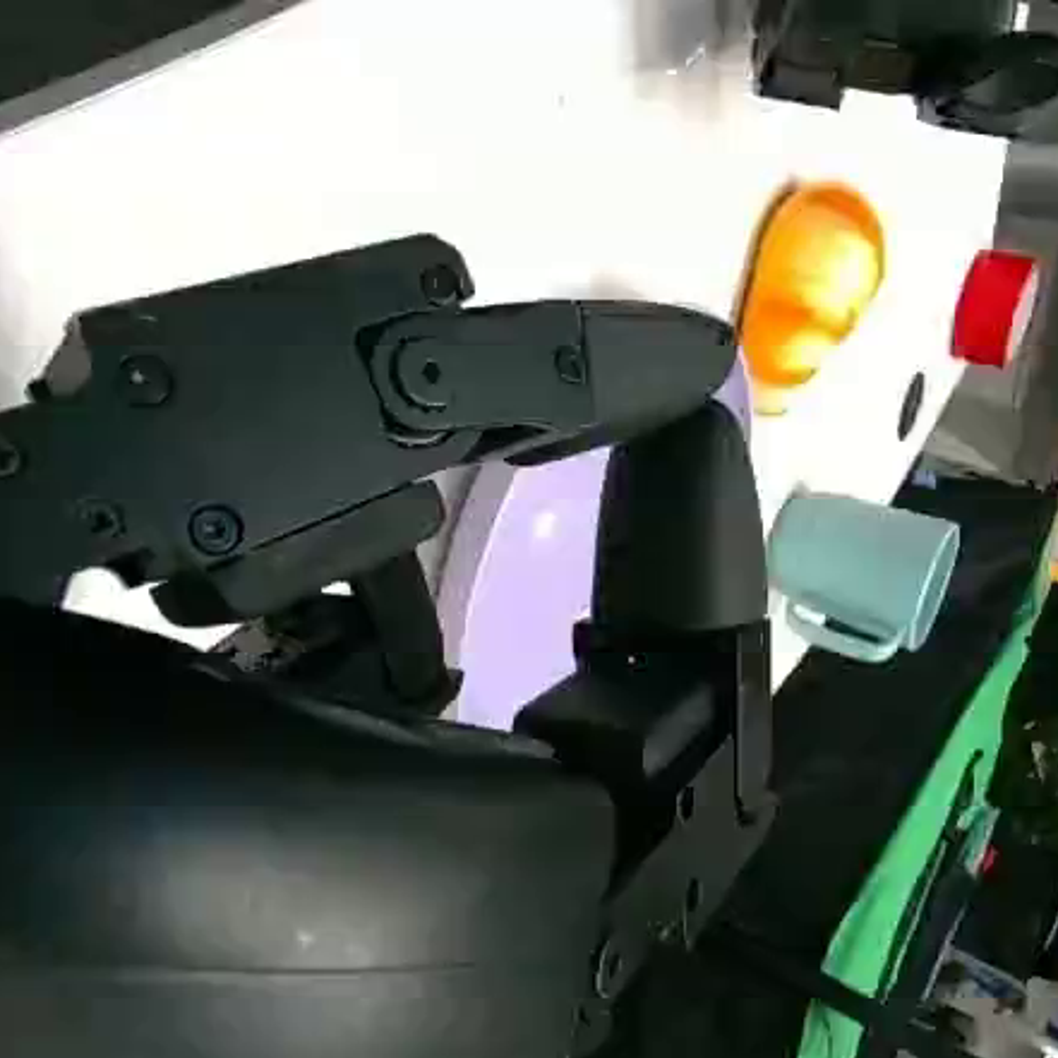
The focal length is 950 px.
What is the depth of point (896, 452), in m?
0.770
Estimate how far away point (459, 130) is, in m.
0.237
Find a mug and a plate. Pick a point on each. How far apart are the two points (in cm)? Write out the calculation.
Mug: at (857, 579), depth ≈ 52.9 cm
Plate: at (536, 552), depth ≈ 33.8 cm
Difference in the image plane ≈ 16.1 cm
Depth difference = 52.9 - 33.8 = 19.1 cm
Straight-line distance = √(difference in the image plane² + depth difference²) = √(16.1² + 19.1²) = 25.0 cm
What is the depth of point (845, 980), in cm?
90.3
